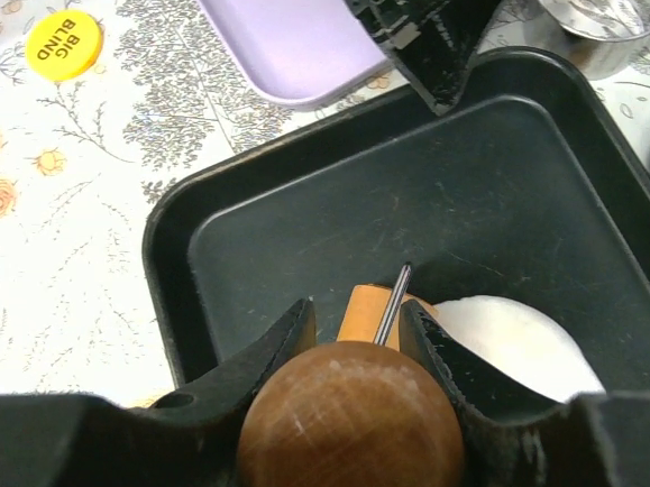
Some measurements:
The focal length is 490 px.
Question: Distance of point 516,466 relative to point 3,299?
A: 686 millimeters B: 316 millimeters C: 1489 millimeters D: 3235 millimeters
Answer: B

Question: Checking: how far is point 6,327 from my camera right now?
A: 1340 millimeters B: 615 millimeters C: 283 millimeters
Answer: C

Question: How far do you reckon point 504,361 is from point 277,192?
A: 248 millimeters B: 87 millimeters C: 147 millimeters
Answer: C

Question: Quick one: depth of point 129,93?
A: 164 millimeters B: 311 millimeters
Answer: B

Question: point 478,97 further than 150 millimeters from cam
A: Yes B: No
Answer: A

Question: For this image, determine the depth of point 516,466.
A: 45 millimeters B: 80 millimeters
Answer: A

